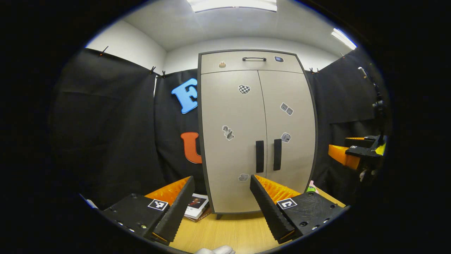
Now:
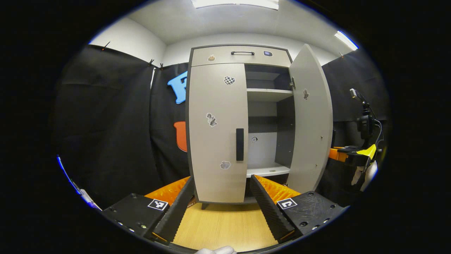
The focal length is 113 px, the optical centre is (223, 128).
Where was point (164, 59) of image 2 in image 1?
[165, 66]
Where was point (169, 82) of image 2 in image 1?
[173, 91]
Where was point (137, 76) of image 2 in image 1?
[139, 85]
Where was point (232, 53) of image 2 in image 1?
[243, 59]
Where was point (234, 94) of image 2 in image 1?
[250, 104]
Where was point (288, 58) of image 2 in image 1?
[299, 64]
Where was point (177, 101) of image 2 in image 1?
[183, 111]
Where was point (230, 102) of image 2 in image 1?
[247, 112]
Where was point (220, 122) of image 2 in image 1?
[236, 134]
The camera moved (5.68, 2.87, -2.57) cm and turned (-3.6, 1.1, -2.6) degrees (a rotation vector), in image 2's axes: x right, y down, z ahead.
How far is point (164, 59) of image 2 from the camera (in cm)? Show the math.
Match in image 1: (165, 66)
Lens distortion: too large to triangulate
Depth ≈ 114.9 cm
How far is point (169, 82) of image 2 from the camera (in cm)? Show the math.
Match in image 1: (173, 91)
Lens distortion: too large to triangulate
Depth ≈ 89.1 cm
